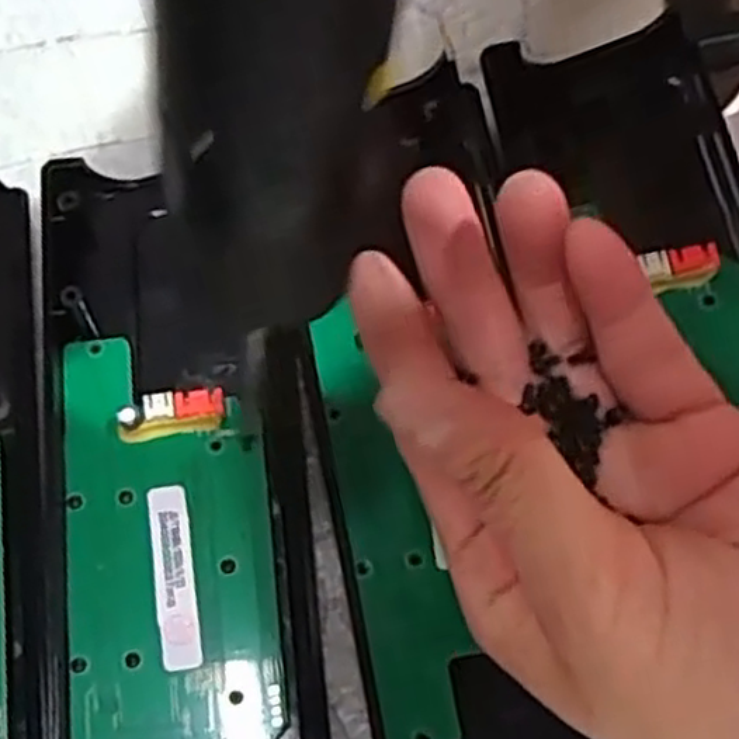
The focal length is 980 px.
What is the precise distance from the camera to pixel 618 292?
0.642 ft

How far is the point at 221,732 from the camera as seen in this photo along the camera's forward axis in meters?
0.234

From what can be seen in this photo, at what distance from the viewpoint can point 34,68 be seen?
1.055 ft

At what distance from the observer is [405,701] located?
238 millimetres

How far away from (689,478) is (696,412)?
0.013 meters

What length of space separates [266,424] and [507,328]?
3.35 inches

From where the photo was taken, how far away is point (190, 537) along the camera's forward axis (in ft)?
0.834

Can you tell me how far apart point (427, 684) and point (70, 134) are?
0.201 m

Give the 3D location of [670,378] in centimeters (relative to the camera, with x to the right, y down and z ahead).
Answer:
(5.9, 0.3, 20.0)

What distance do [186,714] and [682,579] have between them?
132 mm

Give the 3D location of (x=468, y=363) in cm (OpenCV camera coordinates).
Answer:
(2.0, 0.0, 20.9)

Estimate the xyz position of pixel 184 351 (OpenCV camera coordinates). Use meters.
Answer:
(-0.053, -0.004, 0.280)

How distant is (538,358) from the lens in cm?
21.1

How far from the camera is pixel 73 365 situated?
0.272 metres

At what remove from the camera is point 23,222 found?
0.979 ft

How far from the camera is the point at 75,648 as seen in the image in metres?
0.241
